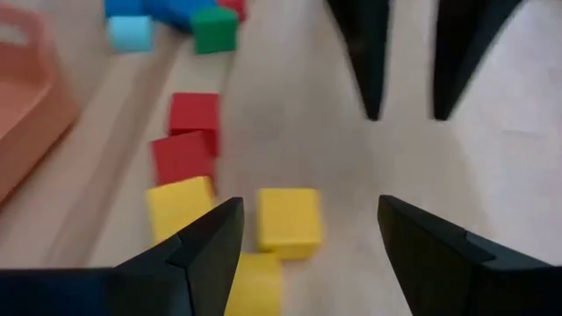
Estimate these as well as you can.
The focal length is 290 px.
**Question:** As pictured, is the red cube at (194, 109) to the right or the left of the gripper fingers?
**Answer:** left

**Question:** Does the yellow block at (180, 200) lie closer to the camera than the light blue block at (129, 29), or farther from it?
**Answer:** closer

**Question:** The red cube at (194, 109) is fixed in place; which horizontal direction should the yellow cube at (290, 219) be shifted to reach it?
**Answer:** left

